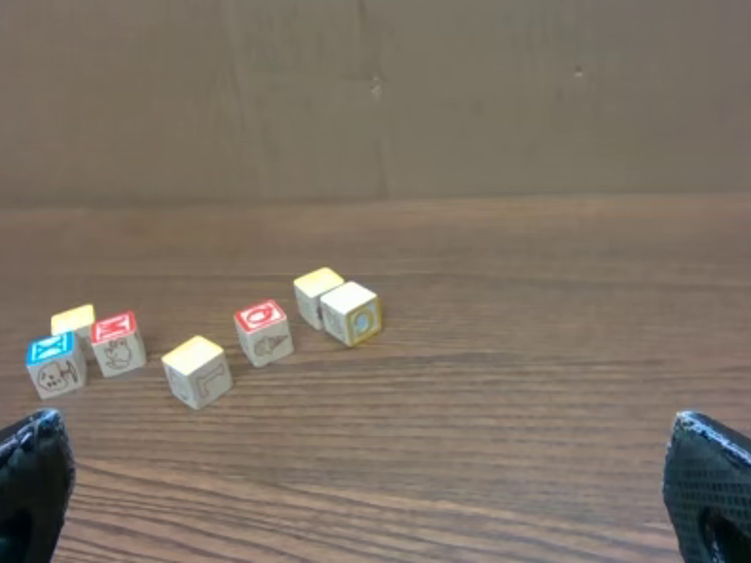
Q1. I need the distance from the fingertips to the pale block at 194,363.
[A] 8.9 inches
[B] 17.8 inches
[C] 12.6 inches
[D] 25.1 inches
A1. [C]

